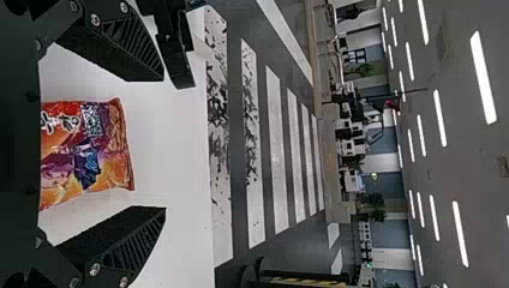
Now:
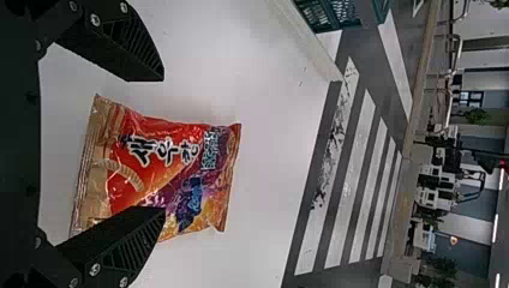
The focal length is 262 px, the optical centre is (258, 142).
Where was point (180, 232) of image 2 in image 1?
[85, 190]
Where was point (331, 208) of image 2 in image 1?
[266, 179]
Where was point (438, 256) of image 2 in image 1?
[369, 193]
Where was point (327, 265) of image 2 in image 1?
[277, 231]
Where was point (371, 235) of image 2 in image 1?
[309, 194]
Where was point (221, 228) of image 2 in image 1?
[131, 187]
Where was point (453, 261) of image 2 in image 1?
[379, 193]
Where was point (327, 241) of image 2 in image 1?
[271, 210]
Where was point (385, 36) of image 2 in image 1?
[271, 17]
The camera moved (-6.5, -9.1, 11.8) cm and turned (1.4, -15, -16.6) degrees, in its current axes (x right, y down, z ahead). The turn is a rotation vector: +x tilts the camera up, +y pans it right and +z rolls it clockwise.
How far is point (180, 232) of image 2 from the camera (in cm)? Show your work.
Same point in image 1: (85, 190)
Lens distortion: small
Corrected for the turn = (85, 190) rotated by (-1.4, 15, 16.6) degrees = (163, 154)
Disparity in y = 154 − 232 = -78 px
Pixels from centre = 154 − 142 = 12 px
Depth = (focal length × move down − pixels from centre × move ahead) / disparity = (262 × (-9.1) − 12 × 11.8) / (-78) = (-2384.2 − 141.6) / (-78) = -2525.8 / (-78) = 32.4 cm
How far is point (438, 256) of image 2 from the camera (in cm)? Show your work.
Same point in image 1: (369, 193)
Lens distortion: small
Corrected for the turn = (369, 193) rotated by (-1.4, 15, 16.6) degrees = (437, 254)
Disparity in y = 254 − 256 = -2 px, too small to triangulate
Estimated depth ≈ 1122.1 cm
